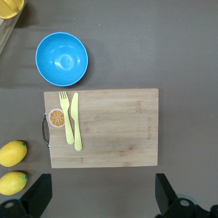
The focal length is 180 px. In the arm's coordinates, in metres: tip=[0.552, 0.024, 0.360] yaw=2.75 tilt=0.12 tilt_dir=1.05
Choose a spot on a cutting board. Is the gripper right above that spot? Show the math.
Cutting board: pixel (113, 131)
Going straight down, the gripper lands at: (113, 107)
Error right in the image ≈ 0.000 m
Error up in the image ≈ -0.074 m
Image right, in the arm's axes = (cos(yaw), sin(yaw)) = (cos(2.75), sin(2.75)) = (-0.924, 0.382)
Image up, in the arm's axes = (-sin(yaw), cos(yaw)) = (-0.382, -0.924)
Move = error right · image right + error up · image up = 0.000 · (-0.924, 0.382) + (-0.074) · (-0.382, -0.924) = (0.028, 0.068) m
New position = tip + move = (0.552, 0.024) + (0.028, 0.068) = (0.580, 0.092) m
Length of the move = √(0.028² + 0.068²) = 0.074 m
Lined up (within 0.02 m)? 0.074 ≥ 0.02, so no
